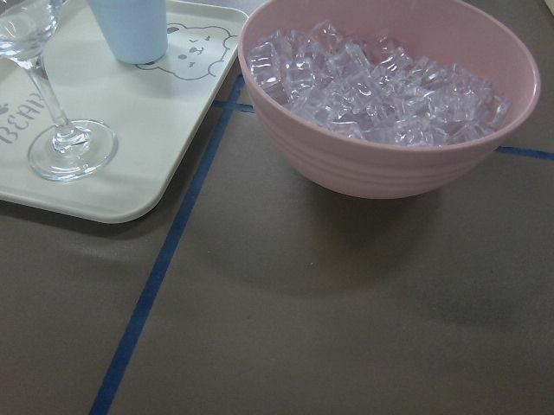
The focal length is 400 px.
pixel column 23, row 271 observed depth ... 27.1 centimetres
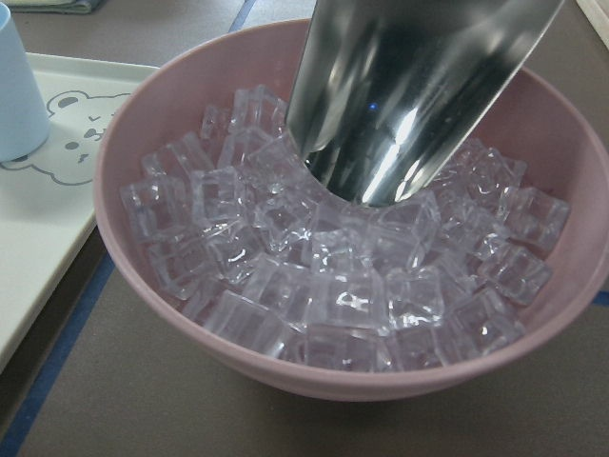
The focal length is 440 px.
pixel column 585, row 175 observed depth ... 17.8 centimetres
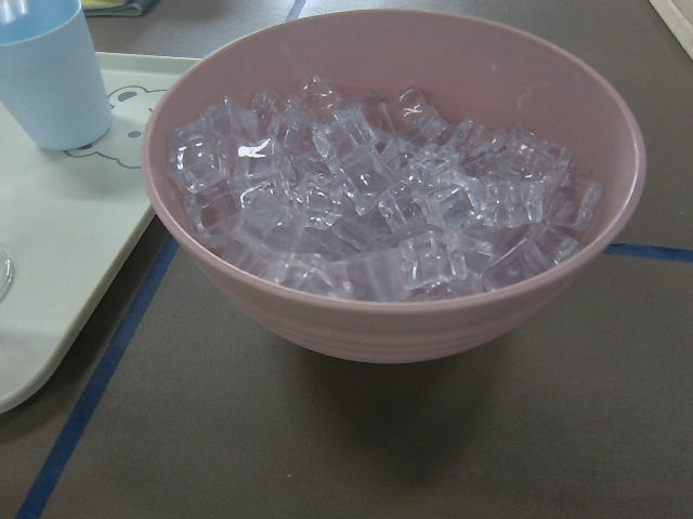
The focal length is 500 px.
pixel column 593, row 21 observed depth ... 46.8 centimetres
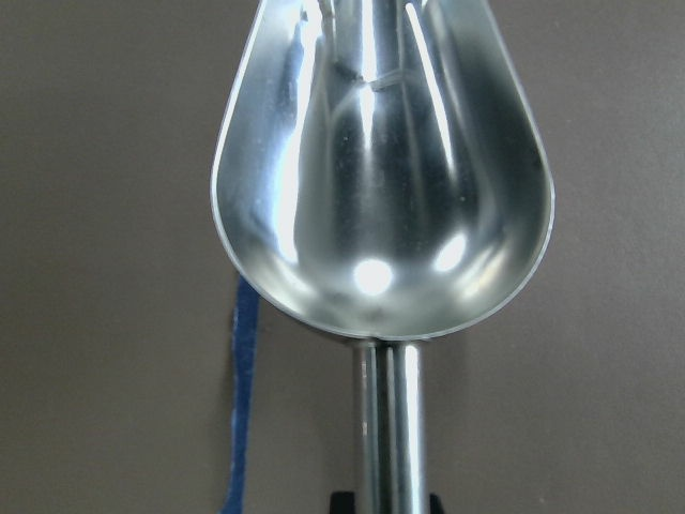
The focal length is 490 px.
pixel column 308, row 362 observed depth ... 20.7 centimetres
